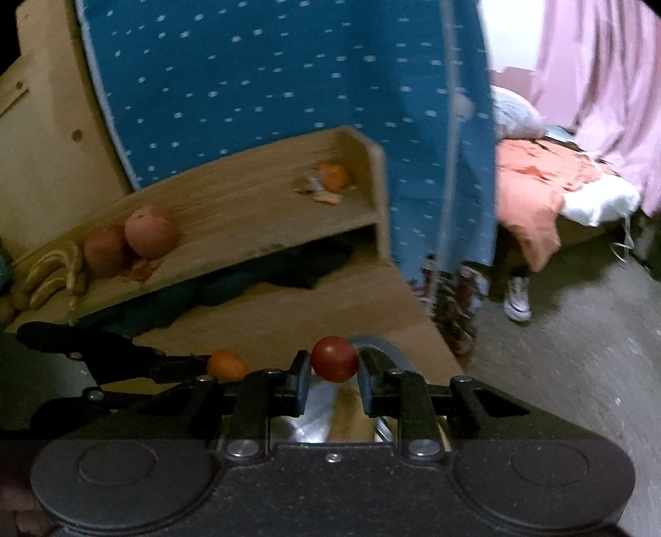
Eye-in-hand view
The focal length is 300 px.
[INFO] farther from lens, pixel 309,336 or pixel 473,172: pixel 473,172
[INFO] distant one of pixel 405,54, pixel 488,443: pixel 405,54
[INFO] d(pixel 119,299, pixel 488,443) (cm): 37.9
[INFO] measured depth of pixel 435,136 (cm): 34.0
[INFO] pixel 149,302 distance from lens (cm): 32.4
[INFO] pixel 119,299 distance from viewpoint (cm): 30.2
